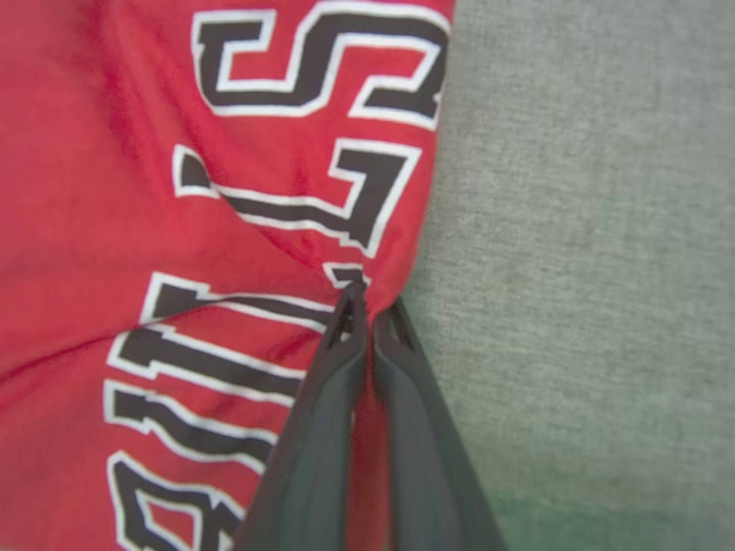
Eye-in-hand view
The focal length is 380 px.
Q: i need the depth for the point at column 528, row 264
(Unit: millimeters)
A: 94 mm.
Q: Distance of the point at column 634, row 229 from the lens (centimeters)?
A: 9.2 cm, roughly.
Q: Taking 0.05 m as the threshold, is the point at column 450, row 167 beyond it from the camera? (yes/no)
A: Yes.
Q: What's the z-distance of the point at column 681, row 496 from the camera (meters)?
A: Around 0.086 m.
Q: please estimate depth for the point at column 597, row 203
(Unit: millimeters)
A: Approximately 94 mm.
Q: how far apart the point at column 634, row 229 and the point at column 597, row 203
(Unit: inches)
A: It comes to 0.4 in.
